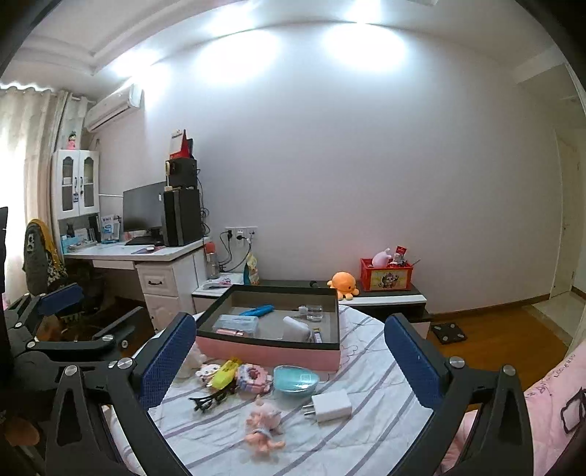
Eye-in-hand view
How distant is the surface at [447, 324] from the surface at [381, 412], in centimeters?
170.5
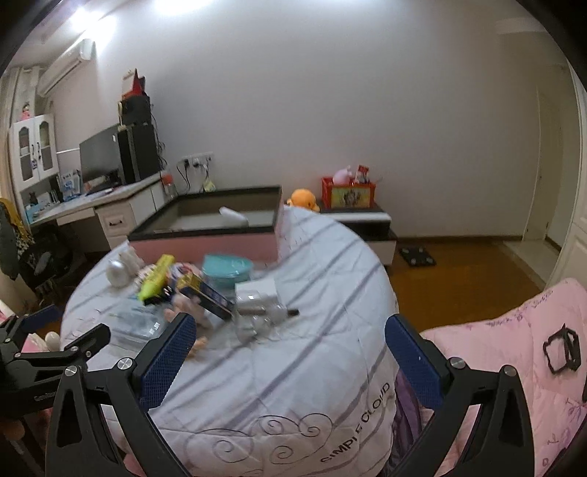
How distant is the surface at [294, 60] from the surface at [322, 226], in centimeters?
133.7
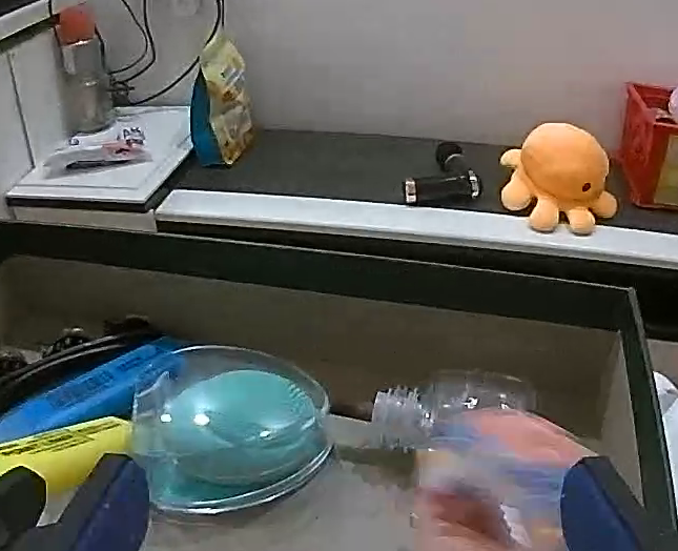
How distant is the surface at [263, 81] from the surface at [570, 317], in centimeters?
111.7
